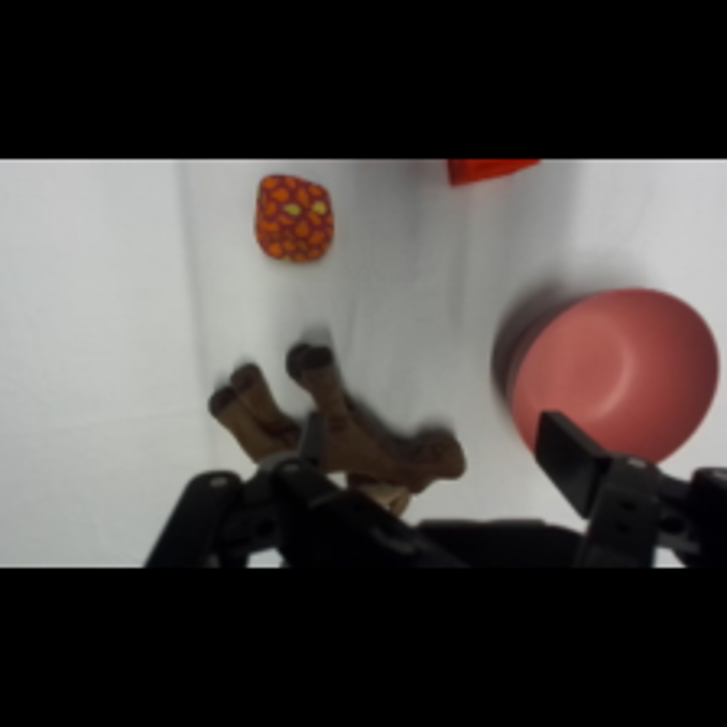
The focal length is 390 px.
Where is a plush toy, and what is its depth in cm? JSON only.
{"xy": [293, 222], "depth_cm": 31.3}
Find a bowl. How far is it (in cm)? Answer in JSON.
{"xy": [637, 371], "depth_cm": 37.8}
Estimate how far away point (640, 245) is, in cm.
36.0
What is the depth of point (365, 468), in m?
0.364
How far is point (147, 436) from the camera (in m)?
0.403
